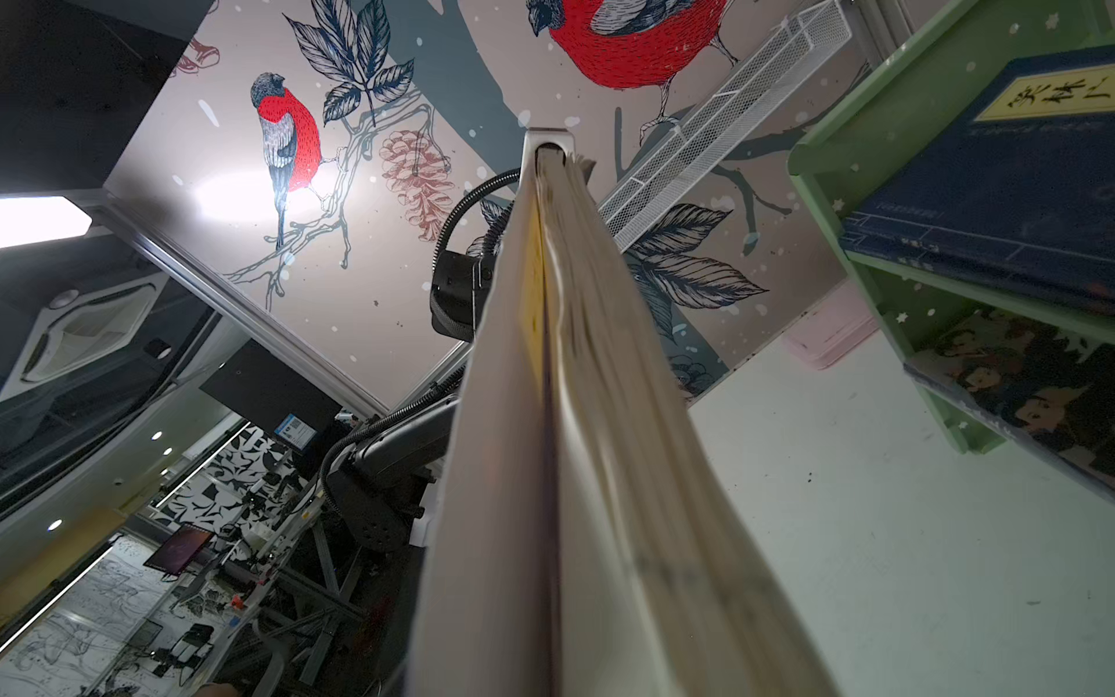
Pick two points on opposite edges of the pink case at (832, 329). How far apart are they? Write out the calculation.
True size ≈ 8.3 cm
Edge pixels: (813, 308), (850, 350)
Apparent size = sqrt((850 - 813)^2 + (350 - 308)^2) = 56 px
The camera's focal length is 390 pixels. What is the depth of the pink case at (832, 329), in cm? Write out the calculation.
Depth = focal length * true size / apparent size = 390 * 8.3 / 56 = 57.8 cm
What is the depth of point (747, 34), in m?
0.590
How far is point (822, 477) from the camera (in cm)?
48.6
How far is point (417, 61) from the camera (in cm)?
58.8
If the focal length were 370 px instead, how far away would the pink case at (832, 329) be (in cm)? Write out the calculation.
Depth = focal length * true size / apparent size = 370 * 8.3 / 56 = 54.8 cm
